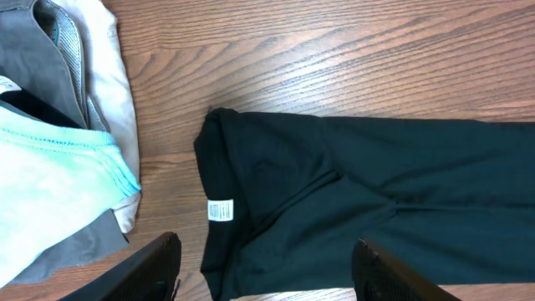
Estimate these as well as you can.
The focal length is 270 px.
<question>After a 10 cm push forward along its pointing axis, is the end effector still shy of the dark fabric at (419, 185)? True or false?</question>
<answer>True.</answer>
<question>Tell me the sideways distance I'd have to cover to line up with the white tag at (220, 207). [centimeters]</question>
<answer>6.0 cm to the left.</answer>
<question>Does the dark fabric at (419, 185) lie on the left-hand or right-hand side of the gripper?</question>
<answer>Right.</answer>
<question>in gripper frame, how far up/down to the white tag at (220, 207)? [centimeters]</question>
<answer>14.2 cm down.</answer>
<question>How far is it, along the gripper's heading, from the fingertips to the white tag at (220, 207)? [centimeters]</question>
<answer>20.5 cm.</answer>
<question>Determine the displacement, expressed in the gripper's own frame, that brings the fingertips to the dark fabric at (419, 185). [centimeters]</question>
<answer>19.8 cm to the right, then 12.3 cm down, then 22.8 cm forward.</answer>
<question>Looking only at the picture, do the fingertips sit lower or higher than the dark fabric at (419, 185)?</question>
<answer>Lower.</answer>
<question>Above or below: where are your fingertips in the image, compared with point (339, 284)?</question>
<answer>Above.</answer>
